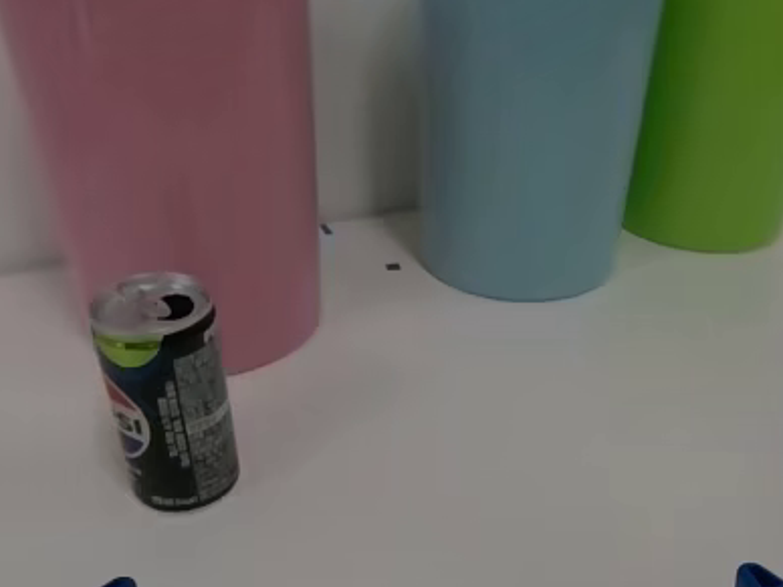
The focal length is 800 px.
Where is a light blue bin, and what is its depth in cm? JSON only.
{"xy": [535, 101], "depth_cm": 48.1}
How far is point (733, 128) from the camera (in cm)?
57.6
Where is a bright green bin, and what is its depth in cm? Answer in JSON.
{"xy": [745, 79], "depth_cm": 55.5}
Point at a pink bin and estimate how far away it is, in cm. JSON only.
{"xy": [154, 134], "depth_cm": 38.8}
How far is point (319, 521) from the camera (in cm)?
37.4
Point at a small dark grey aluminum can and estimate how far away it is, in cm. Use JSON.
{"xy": [166, 394], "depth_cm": 34.0}
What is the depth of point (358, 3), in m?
0.570
